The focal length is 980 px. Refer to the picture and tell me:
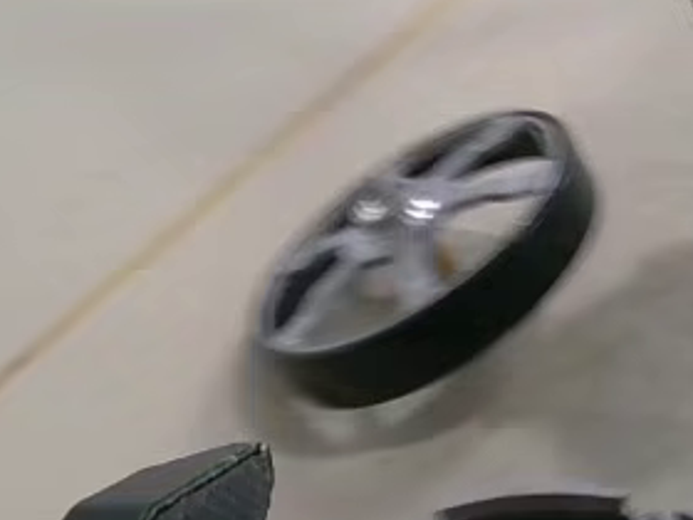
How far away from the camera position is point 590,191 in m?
0.193

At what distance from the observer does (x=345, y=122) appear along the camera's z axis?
32.3 centimetres

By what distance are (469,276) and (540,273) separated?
1.5cm

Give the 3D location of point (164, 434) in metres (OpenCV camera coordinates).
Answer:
(-0.038, 0.038, 0.213)

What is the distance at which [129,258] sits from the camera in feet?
0.938

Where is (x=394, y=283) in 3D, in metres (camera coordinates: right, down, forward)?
(0.010, 0.005, 0.193)

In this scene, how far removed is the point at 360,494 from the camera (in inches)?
7.08

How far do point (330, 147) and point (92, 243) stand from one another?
0.247 ft

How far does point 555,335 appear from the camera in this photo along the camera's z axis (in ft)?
0.660

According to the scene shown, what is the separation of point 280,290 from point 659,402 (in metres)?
0.086

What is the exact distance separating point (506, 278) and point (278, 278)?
0.063m

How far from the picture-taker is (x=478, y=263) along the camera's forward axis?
17.7 centimetres

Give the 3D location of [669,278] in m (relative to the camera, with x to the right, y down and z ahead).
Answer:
(0.070, 0.004, 0.205)

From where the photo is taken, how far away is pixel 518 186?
0.192 m

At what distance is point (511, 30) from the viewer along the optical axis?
0.353m

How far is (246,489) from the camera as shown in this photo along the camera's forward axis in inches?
3.99
